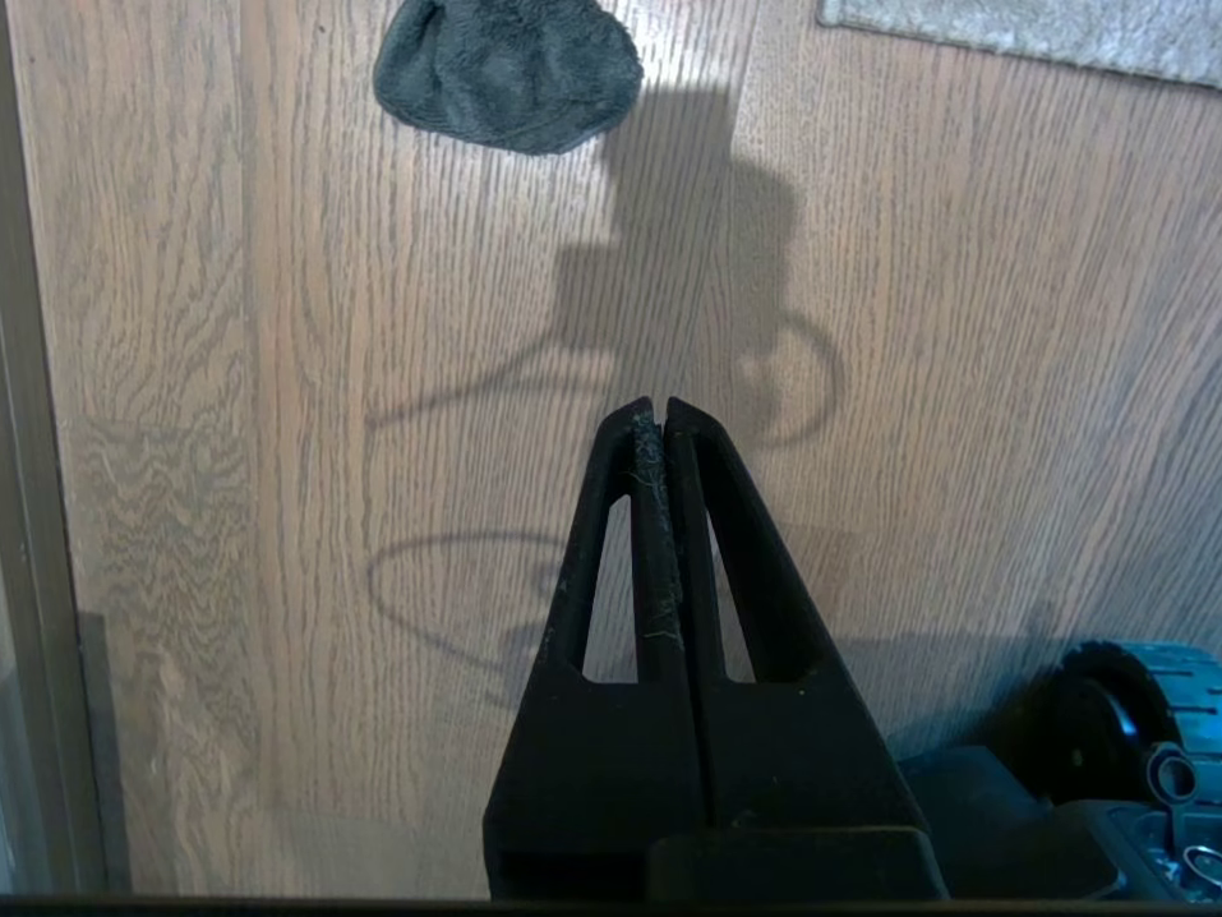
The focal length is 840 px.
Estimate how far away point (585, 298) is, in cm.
46.9
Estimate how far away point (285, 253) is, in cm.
46.3
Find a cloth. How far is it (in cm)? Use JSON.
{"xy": [510, 69], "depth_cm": 39.6}
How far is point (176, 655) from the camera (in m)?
0.579
